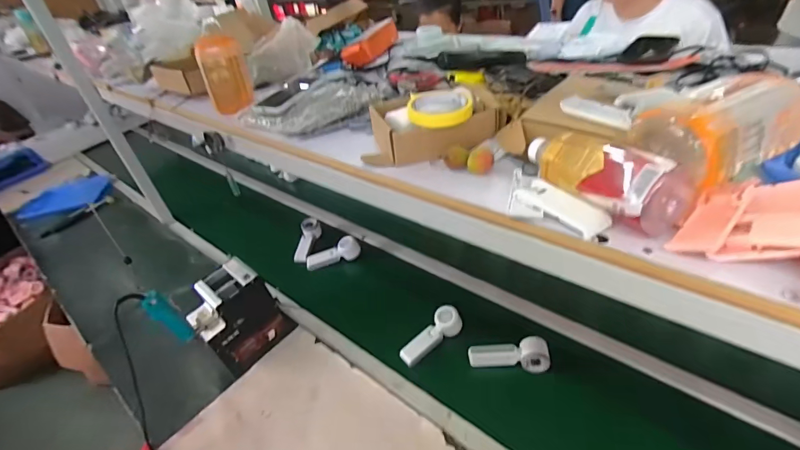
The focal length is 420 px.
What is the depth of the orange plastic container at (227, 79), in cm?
88.1
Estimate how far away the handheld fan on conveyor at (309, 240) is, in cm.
141.0
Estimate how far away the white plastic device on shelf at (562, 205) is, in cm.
46.1
